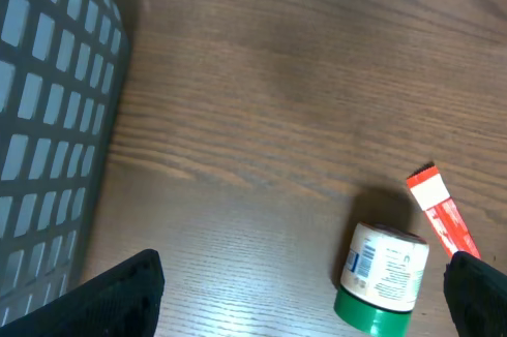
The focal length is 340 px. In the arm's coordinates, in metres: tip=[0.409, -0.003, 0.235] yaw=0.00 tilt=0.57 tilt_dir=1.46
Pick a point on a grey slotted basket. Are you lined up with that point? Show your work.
Grey slotted basket: at (49, 43)
Where the gripper would land: (283, 211)
Gap right in the image ≈ -0.146 m
Gap up in the image ≈ 0.109 m
Image right, in the arm's axes = (cos(yaw), sin(yaw)) = (cos(0.00), sin(0.00)) = (1.000, 0.000)
Image up, in the arm's axes = (-sin(yaw), cos(yaw)) = (0.000, 1.000)
Move = gap right × image right + gap up × image up = -0.146 × (1.000, 0.000) + 0.109 × (0.000, 1.000) = (-0.146, 0.109) m
Goal = tip + move = (0.409, -0.003) + (-0.146, 0.109) = (0.263, 0.106) m
Length of the move = √((-0.146)² + 0.109²) = 0.182 m
Lined up (within 0.02 m)? 0.182 ≥ 0.02, so no
